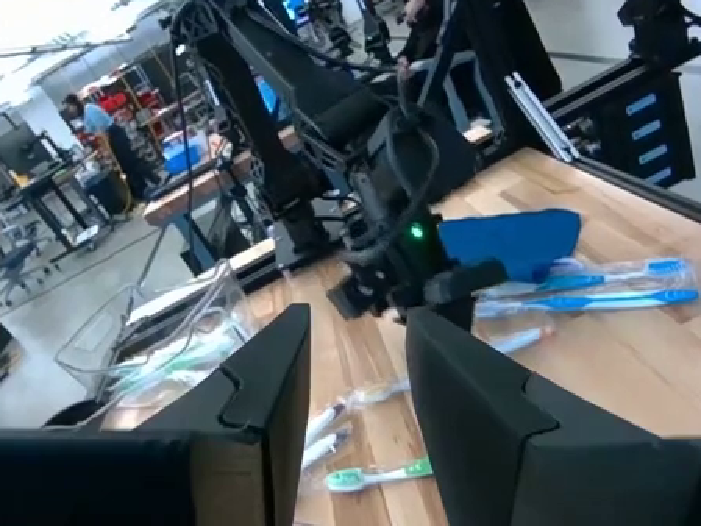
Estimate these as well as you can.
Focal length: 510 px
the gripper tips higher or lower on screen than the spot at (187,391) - higher
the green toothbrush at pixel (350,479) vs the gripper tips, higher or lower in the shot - lower
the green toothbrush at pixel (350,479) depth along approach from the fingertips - 22.6 cm
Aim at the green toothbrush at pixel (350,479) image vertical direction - down
